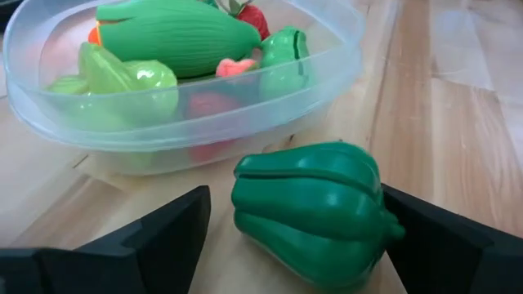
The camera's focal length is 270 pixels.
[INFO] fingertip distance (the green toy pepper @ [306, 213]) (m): 0.030
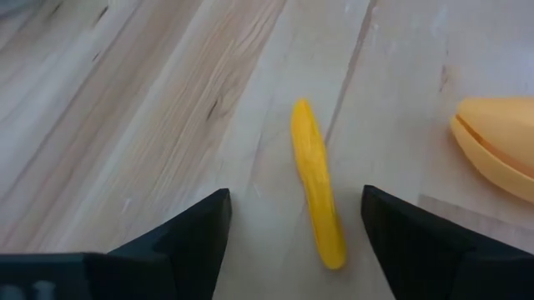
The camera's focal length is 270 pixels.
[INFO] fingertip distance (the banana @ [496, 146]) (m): 0.078
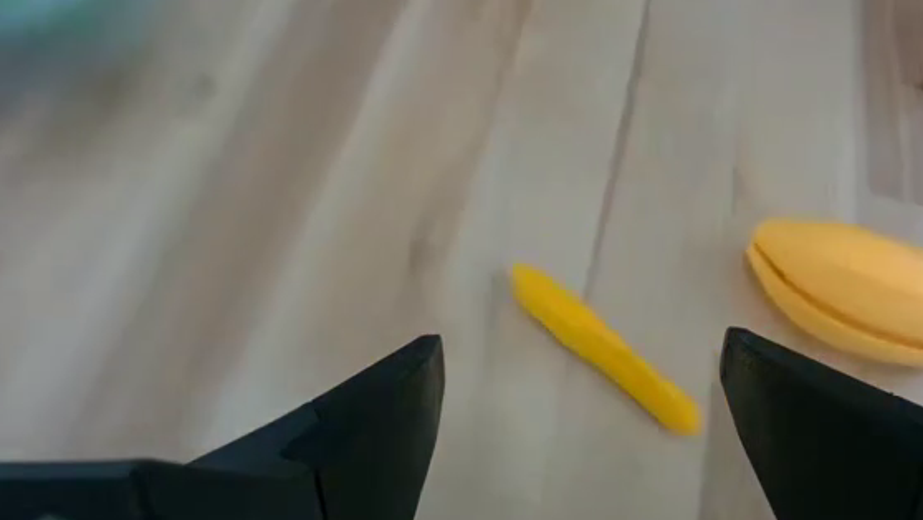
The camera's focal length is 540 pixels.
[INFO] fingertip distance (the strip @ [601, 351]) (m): 0.045
